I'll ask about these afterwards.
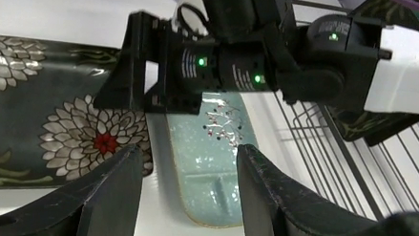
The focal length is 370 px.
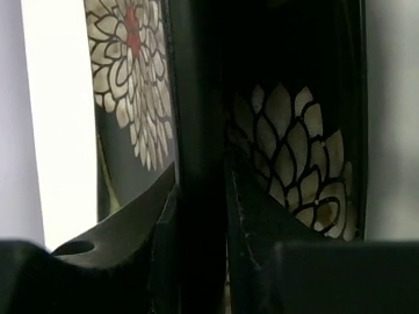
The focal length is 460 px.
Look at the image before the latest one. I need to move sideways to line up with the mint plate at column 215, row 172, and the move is 2.2 centimeters right.
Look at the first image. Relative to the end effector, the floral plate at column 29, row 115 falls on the left.
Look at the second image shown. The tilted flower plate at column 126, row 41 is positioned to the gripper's left.
